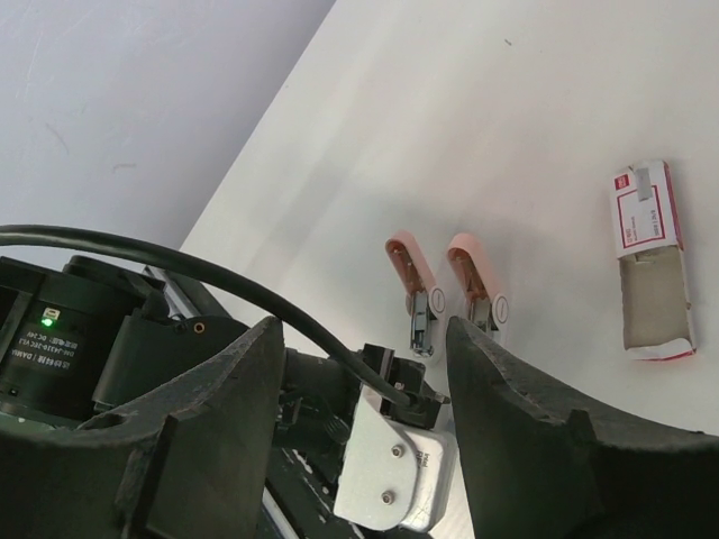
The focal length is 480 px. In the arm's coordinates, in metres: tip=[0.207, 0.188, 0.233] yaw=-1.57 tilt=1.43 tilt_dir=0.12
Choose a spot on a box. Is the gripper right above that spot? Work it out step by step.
Box: at (658, 328)
Going straight down, the gripper lands at: (591, 430)
Offset right in the picture ≈ 0.053 m
Offset up in the picture ≈ 0.056 m
Picture right, in the arm's axes = (cos(yaw), sin(yaw)) = (cos(-1.57), sin(-1.57)) = (0.001, -1.000)
Picture up, in the arm's axes = (-sin(yaw), cos(yaw)) = (1.000, 0.001)
Move = offset right × picture right + offset up × picture up = 0.053 × (0.001, -1.000) + 0.056 × (1.000, 0.001) = (0.056, -0.053) m
Target = tip + move = (0.207, 0.188) + (0.056, -0.053) = (0.263, 0.135) m
Distance to move = √(0.056² + (-0.053)²) = 0.077 m
Lined up (within 0.02 m)? 0.077 ≥ 0.02, so no
